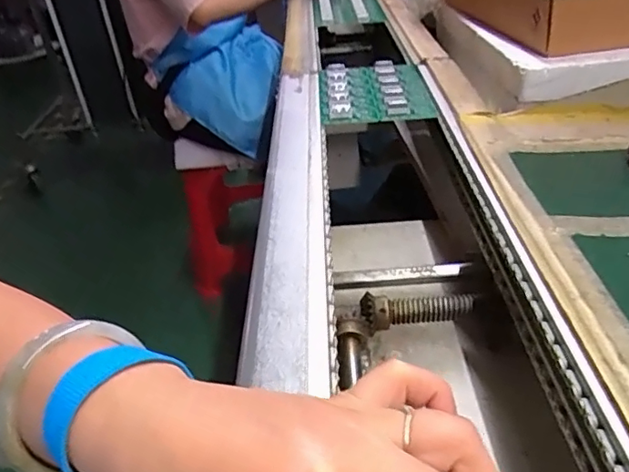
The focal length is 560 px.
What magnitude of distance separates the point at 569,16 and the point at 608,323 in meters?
0.424

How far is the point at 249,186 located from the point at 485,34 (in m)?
1.390

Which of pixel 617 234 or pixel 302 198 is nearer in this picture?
pixel 617 234

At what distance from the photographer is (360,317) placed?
0.432 m

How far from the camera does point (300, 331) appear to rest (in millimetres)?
314

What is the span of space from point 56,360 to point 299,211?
0.231 meters

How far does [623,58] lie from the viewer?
1.830 feet

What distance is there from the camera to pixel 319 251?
1.290ft

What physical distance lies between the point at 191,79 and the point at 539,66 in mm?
994

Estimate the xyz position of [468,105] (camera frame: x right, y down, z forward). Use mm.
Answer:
(164, -139, 590)

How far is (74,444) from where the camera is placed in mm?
192

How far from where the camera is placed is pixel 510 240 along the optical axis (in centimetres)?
38.4

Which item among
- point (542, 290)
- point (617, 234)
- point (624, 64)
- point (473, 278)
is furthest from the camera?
point (624, 64)

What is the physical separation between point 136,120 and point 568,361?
2.370m

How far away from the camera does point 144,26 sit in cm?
137.5

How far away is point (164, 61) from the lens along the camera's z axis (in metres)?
1.422

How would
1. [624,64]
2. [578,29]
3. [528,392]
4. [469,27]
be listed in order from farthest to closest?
1. [469,27]
2. [578,29]
3. [624,64]
4. [528,392]

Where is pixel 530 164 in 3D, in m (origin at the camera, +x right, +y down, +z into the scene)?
(0.191, -0.063, 0.489)

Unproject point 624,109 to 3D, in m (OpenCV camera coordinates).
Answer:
(0.310, -0.126, 0.551)

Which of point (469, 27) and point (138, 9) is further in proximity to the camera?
point (138, 9)

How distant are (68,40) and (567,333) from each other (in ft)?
8.308

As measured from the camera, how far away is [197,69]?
137.3cm

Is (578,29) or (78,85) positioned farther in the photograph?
(78,85)
